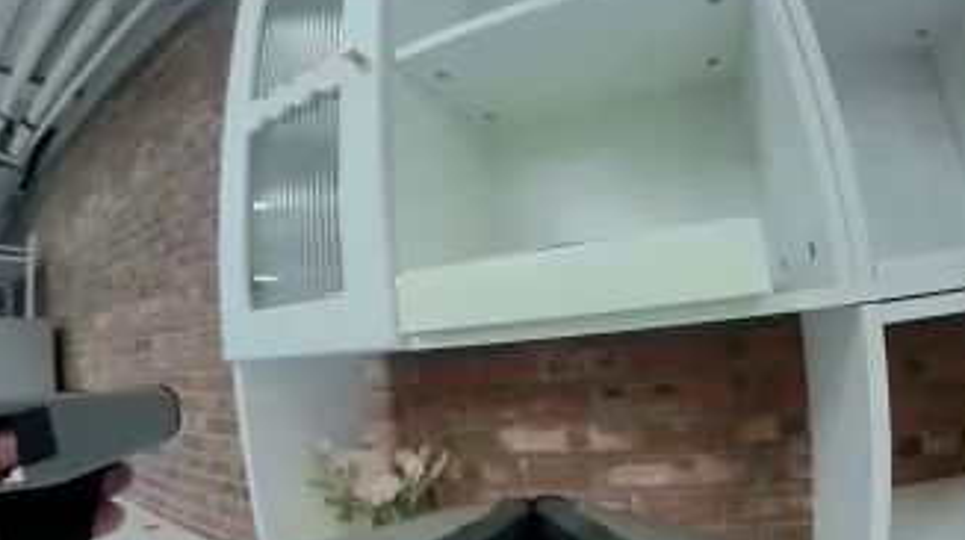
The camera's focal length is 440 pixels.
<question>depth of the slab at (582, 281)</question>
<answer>About 345 millimetres.</answer>
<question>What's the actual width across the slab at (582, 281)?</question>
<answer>Maybe 58 millimetres.</answer>
